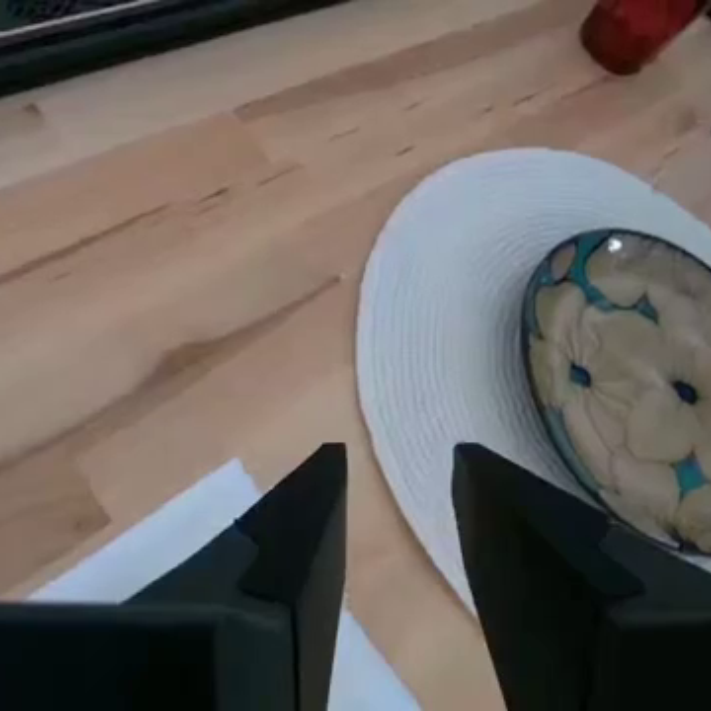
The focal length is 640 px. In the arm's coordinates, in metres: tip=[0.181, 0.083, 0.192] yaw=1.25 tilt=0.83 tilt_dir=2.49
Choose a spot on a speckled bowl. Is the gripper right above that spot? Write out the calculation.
Speckled bowl: at (660, 378)
Spot straight below the gripper: (210, 581)
Error right in the picture ≈ 0.280 m
Error up in the picture ≈ 0.135 m
Picture right, in the arm's axes = (cos(yaw), sin(yaw)) = (cos(1.25), sin(1.25)) = (0.315, 0.949)
Picture up, in the arm's axes = (-sin(yaw), cos(yaw)) = (-0.949, 0.315)
Move = error right × picture right + error up × picture up = 0.280 × (0.315, 0.949) + 0.135 × (-0.949, 0.315) = (-0.040, 0.308) m
Goal = tip + move = (0.181, 0.083) + (-0.040, 0.308) = (0.141, 0.391) m
Length of the move = √((-0.040)² + 0.308²) = 0.311 m
Lined up (within 0.02 m)? 0.311 ≥ 0.02, so no
